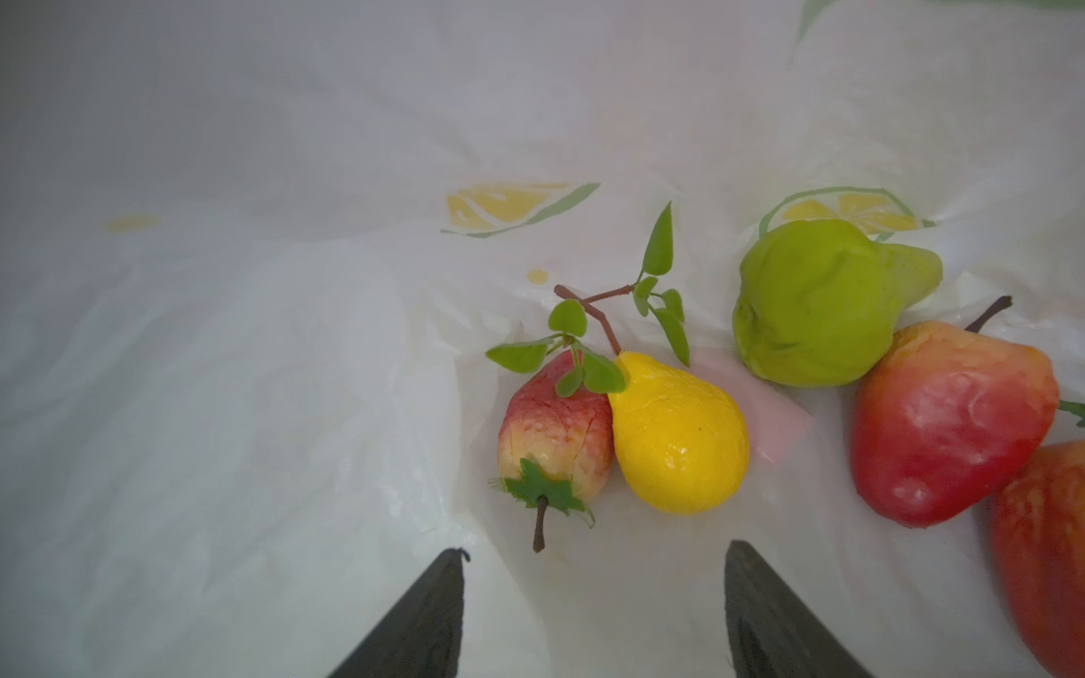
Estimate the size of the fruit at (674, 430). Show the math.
Actual size ≈ 5.2 cm
Opposite edges: (645, 500), (697, 378)
Apparent size = sqrt((697 - 645)^2 + (500 - 378)^2) = 133 px
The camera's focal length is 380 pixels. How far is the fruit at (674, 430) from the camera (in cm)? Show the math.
Distance = focal length * actual size / apparent size = 380 * 5.2 / 133 = 14.9 cm
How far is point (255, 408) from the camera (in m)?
0.251
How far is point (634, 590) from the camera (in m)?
0.162
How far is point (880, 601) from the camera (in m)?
0.144
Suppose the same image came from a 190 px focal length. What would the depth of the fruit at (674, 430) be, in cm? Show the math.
Distance = focal length * actual size / apparent size = 190 * 5.2 / 133 = 7.4 cm
